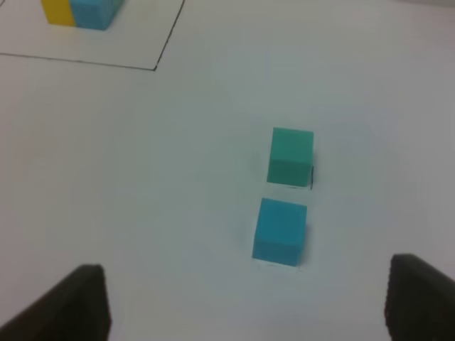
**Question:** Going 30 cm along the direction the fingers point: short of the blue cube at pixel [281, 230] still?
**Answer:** Nope.

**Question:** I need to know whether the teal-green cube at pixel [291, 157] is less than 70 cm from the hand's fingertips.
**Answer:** Yep.

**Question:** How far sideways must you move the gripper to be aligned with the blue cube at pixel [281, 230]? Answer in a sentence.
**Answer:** My estimate is 4.7 cm to the right.

